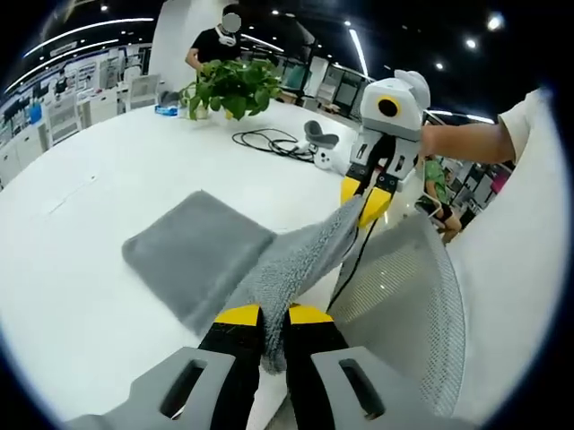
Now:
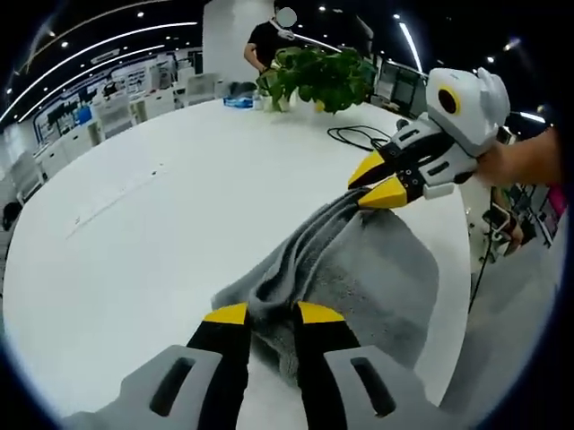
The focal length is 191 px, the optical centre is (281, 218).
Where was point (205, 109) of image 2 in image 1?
[137, 117]
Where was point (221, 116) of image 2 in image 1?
[150, 123]
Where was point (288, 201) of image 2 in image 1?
[178, 194]
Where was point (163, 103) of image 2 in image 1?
[107, 104]
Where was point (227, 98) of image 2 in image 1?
[158, 106]
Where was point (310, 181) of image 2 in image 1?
[199, 179]
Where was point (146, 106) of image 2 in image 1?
[91, 107]
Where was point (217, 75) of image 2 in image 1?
[159, 77]
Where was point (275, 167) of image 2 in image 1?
[176, 170]
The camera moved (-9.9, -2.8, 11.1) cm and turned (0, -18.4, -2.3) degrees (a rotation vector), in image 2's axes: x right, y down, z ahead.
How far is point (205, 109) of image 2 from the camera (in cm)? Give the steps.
Match in image 1: (137, 117)
Lens distortion: too large to triangulate
Estimated depth ≈ 69.9 cm
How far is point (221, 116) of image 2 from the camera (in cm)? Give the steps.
Match in image 1: (150, 123)
Lens distortion: too large to triangulate
Estimated depth ≈ 61.2 cm
